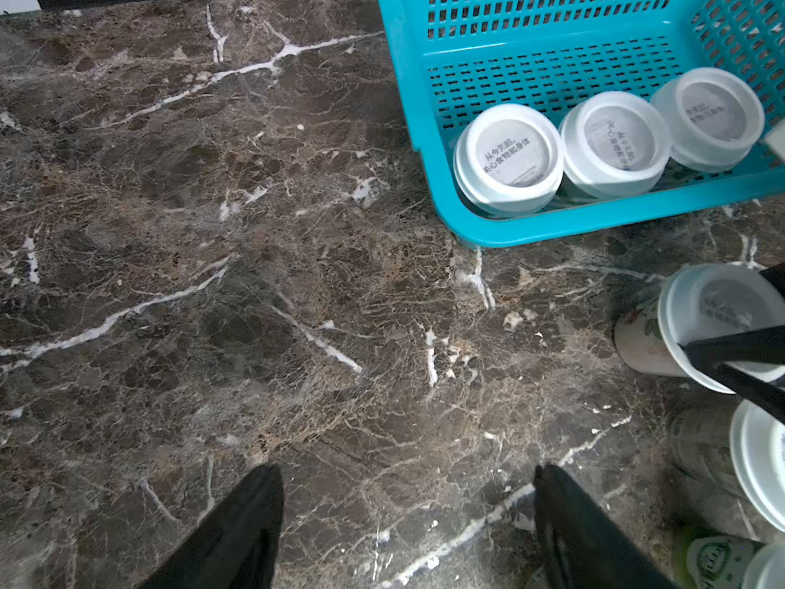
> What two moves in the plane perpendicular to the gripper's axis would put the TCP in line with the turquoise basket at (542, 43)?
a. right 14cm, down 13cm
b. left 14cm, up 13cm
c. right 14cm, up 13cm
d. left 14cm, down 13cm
c. right 14cm, up 13cm
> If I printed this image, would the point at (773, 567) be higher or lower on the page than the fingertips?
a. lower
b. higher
a. lower
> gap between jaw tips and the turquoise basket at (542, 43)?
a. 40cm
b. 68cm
a. 40cm
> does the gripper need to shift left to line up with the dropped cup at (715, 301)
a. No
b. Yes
a. No
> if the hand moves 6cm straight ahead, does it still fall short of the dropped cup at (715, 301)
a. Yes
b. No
a. Yes
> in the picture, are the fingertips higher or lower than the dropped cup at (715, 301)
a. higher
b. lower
b. lower
